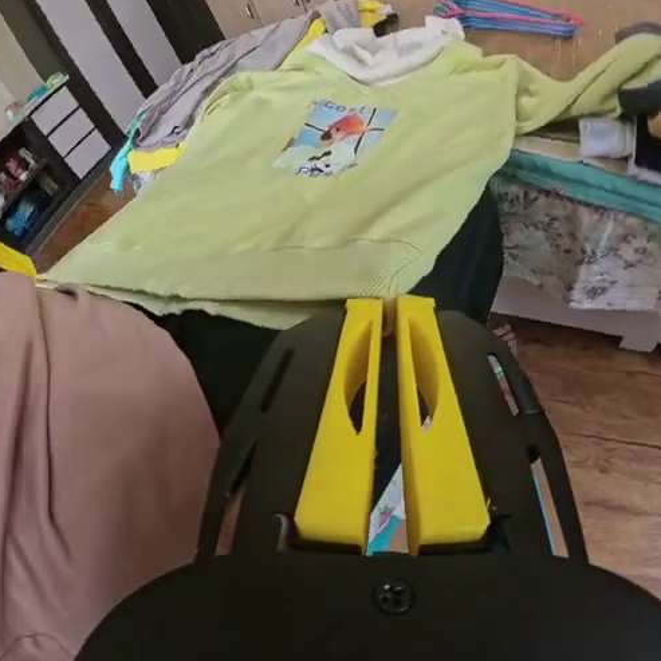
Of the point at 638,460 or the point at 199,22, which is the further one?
the point at 199,22

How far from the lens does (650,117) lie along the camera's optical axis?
29.0cm

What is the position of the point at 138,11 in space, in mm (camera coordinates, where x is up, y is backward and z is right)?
(3081, -2675, -2095)

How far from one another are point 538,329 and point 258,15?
3.00 m

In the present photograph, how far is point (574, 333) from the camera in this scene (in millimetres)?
918

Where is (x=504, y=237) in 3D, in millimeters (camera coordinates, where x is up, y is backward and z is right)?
(176, -646, 331)

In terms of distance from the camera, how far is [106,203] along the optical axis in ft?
8.83

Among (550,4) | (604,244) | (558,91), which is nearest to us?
(558,91)

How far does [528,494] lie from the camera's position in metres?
0.06

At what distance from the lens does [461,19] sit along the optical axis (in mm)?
760

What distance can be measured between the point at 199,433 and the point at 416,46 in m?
0.86

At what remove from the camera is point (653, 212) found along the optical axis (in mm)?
398

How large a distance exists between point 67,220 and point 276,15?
248.3 centimetres

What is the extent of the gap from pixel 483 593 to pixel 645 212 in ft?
2.01

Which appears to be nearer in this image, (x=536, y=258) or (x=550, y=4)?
(x=536, y=258)

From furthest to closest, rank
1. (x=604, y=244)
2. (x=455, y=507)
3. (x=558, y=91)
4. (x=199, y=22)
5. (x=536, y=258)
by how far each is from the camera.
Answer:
(x=199, y=22)
(x=536, y=258)
(x=604, y=244)
(x=558, y=91)
(x=455, y=507)

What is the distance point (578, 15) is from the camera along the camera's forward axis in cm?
69.6

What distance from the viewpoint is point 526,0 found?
0.84m

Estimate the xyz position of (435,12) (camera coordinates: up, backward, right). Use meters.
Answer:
(1.059, -0.933, 0.308)

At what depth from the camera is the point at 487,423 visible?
74mm

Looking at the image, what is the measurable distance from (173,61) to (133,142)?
3.40 meters

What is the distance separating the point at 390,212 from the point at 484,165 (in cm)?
18.0

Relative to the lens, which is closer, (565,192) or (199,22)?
(565,192)
